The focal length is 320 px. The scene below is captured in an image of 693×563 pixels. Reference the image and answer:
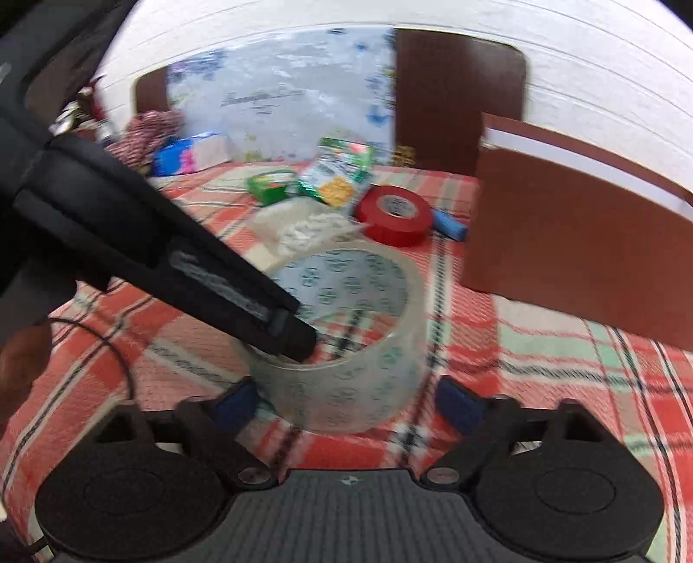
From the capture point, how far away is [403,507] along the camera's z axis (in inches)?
1.86

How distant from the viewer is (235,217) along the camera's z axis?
1.028 feet

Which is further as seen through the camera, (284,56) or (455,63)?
(284,56)

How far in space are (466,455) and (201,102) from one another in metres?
0.690

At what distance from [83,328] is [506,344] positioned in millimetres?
289

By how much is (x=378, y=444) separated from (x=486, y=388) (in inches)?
2.44

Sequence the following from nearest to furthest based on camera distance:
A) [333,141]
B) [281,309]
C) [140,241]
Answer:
[140,241], [281,309], [333,141]

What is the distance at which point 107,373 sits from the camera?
0.485ft

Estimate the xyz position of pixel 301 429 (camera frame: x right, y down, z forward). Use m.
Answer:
(-0.022, 0.054, 0.131)

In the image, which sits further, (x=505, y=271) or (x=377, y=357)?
(x=505, y=271)

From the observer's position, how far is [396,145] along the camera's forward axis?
1.528ft

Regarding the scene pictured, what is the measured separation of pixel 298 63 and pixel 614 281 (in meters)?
0.534

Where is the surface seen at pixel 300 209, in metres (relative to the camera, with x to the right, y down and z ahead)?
(-0.045, -0.083, 0.272)

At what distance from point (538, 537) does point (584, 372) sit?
0.503ft

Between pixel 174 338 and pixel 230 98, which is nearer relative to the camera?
pixel 174 338

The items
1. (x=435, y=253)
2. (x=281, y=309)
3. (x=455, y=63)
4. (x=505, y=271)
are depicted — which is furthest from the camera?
(x=455, y=63)

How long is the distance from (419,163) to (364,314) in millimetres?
390

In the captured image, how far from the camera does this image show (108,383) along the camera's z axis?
0.142m

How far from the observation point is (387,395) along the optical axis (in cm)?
12.0

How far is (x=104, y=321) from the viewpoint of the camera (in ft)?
0.598

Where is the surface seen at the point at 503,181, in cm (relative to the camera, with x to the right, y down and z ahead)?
(8.9, -7.2, 16.4)

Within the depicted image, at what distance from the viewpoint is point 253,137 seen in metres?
0.518

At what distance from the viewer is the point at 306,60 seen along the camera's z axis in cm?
41.4
